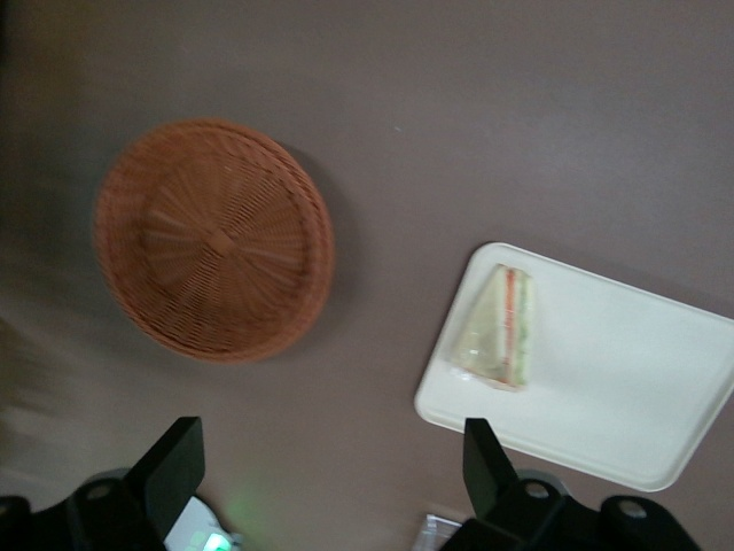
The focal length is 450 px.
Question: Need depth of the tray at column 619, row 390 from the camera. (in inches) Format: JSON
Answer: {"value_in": 23.2}

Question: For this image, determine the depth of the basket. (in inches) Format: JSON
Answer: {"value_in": 22.3}

